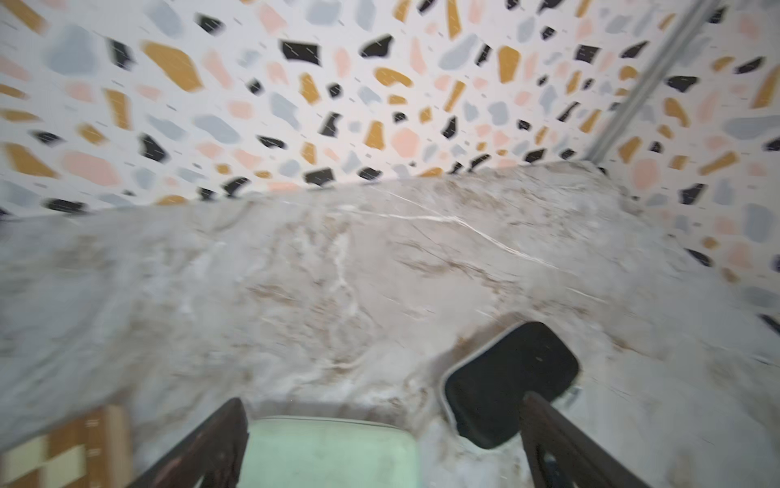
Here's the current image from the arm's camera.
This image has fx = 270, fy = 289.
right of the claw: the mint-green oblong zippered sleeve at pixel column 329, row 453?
No.

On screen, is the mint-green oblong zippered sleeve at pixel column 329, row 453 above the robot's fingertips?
No.

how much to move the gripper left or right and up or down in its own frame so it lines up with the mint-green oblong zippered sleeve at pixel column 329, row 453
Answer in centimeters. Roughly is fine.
Move the gripper 5 cm left and 18 cm down.

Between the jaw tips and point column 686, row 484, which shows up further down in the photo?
In the photo, point column 686, row 484 appears further down.

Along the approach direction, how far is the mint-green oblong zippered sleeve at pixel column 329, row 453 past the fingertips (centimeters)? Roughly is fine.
Around 9 cm forward.

